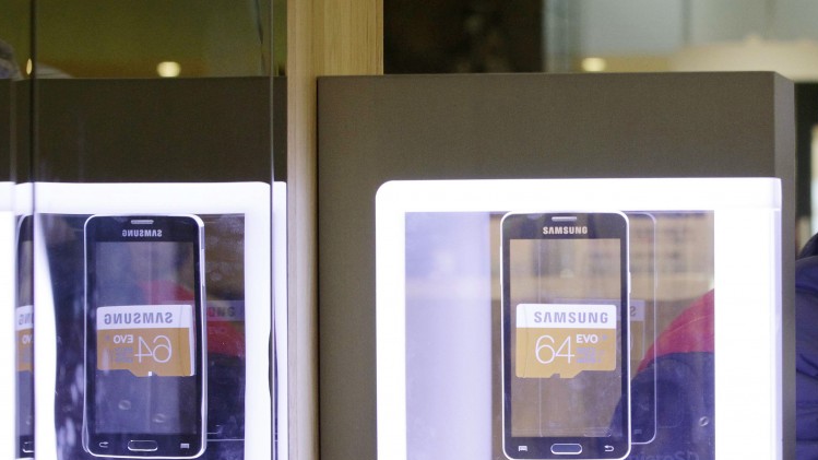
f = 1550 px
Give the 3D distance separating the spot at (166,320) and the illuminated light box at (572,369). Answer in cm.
37.4 cm
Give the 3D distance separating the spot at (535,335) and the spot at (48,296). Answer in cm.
44.4 cm
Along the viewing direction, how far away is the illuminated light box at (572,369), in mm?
1454 mm
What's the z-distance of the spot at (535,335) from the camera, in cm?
145.3 cm
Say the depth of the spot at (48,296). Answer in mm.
1400 mm
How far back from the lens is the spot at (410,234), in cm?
146.6 cm
